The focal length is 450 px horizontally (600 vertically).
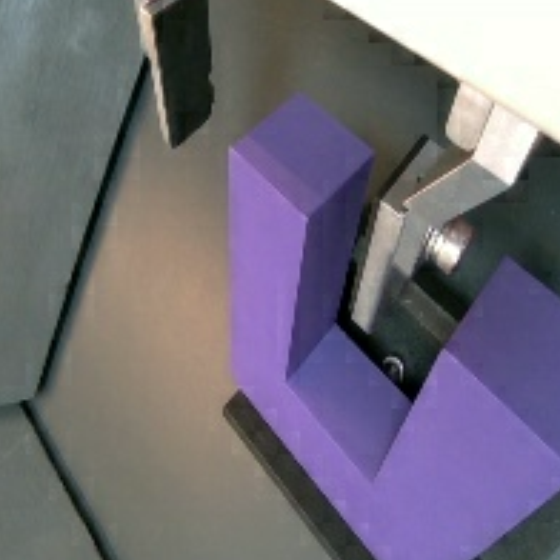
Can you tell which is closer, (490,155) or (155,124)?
(490,155)

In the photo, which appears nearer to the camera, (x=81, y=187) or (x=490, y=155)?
(x=490, y=155)

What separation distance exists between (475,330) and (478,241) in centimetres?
9.0

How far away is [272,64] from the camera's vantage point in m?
0.228

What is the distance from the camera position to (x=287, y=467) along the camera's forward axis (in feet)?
0.613

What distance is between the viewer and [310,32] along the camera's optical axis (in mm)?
219

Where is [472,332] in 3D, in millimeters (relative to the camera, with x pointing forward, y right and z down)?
(103, 43, 9)

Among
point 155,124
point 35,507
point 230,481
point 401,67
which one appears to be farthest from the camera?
point 35,507

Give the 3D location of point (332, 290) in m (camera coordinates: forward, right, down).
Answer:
(0.158, 0.018, 0.003)

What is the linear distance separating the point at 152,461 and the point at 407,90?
21.1 cm

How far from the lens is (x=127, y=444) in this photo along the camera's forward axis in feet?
0.921

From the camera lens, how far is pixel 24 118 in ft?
0.852

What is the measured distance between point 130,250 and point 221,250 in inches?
2.83

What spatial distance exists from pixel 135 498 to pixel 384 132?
221 millimetres

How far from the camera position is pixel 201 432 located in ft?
0.826

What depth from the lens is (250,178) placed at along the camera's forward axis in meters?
0.127

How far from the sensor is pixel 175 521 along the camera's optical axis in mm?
261

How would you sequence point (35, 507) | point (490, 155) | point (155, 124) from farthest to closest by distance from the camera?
1. point (35, 507)
2. point (155, 124)
3. point (490, 155)

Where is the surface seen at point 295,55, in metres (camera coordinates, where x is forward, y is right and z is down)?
(0.222, 0.007, -0.083)

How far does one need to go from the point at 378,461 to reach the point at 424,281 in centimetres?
5.7

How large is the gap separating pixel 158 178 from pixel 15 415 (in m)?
0.190

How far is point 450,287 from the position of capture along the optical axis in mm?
189

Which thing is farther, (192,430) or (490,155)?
(192,430)
